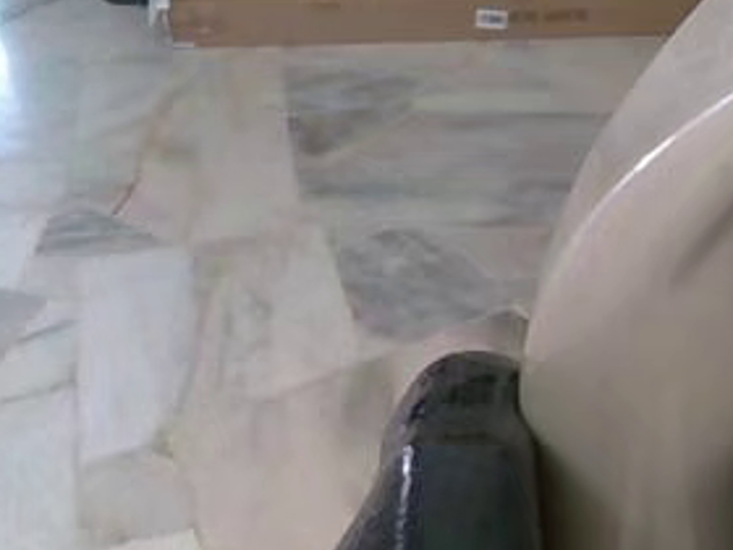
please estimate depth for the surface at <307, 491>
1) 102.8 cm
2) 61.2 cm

1) 102.8 cm

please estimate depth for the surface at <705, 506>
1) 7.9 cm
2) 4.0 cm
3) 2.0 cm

1) 7.9 cm

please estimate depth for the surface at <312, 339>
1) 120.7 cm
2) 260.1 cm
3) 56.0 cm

1) 120.7 cm

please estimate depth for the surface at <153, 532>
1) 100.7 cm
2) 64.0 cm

1) 100.7 cm

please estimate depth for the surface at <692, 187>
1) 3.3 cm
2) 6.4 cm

2) 6.4 cm

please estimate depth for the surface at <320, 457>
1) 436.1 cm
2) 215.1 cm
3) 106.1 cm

3) 106.1 cm

